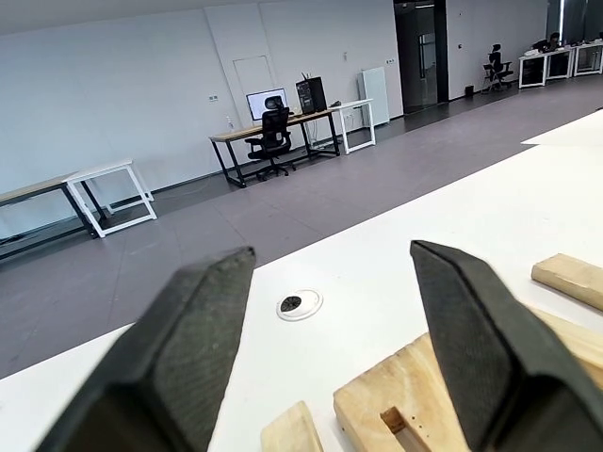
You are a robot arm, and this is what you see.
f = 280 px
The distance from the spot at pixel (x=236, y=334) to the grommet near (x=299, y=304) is 29.8 cm.
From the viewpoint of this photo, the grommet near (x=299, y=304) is 37.4 cm away.
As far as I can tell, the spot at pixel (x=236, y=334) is 8.2 cm from the camera.
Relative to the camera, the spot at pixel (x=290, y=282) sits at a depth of 41.9 cm.
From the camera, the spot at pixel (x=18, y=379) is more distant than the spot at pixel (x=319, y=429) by 14.1 cm.
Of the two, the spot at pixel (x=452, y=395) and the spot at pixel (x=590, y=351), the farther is the spot at pixel (x=590, y=351).
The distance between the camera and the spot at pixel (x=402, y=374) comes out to 21.7 cm.
